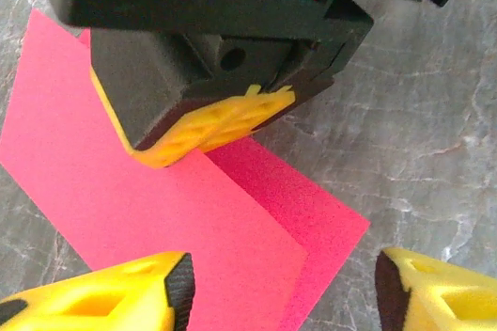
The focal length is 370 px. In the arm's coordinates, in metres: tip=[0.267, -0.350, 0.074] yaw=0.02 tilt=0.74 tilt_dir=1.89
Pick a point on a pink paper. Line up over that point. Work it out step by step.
Pink paper: at (317, 219)
Going straight down, the gripper lands at: (317, 252)
Gap right in the picture ≈ 0.000 m
Gap up in the picture ≈ 0.012 m
Picture right, in the arm's axes = (cos(yaw), sin(yaw)) = (cos(0.02), sin(0.02)) = (1.000, 0.020)
Picture up, in the arm's axes = (-sin(yaw), cos(yaw)) = (-0.020, 1.000)
Move = gap right · picture right + gap up · picture up = 0.000 · (1.000, 0.020) + 0.012 · (-0.020, 1.000) = (0.000, 0.012) m
Goal = tip + move = (0.267, -0.350) + (0.000, 0.012) = (0.267, -0.338) m
Length of the move = √(0.000² + 0.012²) = 0.012 m
Lined up before moving (within 0.02 m)? 0.012 < 0.02, so yes
